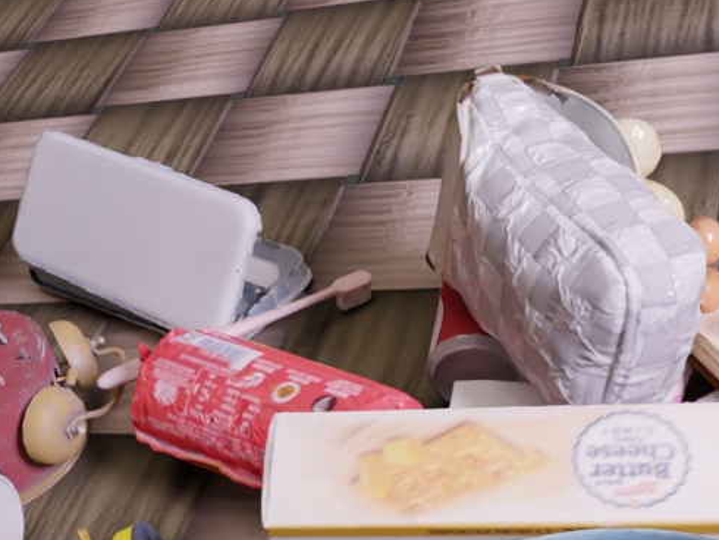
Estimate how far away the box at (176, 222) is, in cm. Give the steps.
Edges: (22, 192), (301, 294)
Actual span across the line of sight ≈ 18.9 cm
Span in the image = sqrt((301 - 22)^2 + (294 - 192)^2) = 297 px
Focal length ≈ 1350 px
Distance = focal length * actual span / span in the image = 1350 * 18.9 / 297 = 85.9 cm
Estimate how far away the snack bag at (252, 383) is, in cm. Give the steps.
Edges: (172, 331), (418, 409)
Actual span across the line of sight ≈ 13.5 cm
Span in the image = sqrt((418 - 172)^2 + (409 - 331)^2) = 258 px
Distance = focal length * actual span / span in the image = 1350 * 13.5 / 258 = 70.6 cm
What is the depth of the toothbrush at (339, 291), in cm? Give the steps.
Edges: (99, 389), (372, 280)
Actual span across the line of sight ≈ 17.2 cm
Span in the image = sqrt((372 - 99)^2 + (389 - 280)^2) = 294 px
Distance = focal length * actual span / span in the image = 1350 * 17.2 / 294 = 79.0 cm
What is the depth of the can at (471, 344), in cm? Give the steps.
Edges: (441, 284), (521, 380)
Actual span across the line of sight ≈ 6.9 cm
Span in the image = sqrt((521 - 441)^2 + (380 - 284)^2) = 125 px
Distance = focal length * actual span / span in the image = 1350 * 6.9 / 125 = 74.5 cm
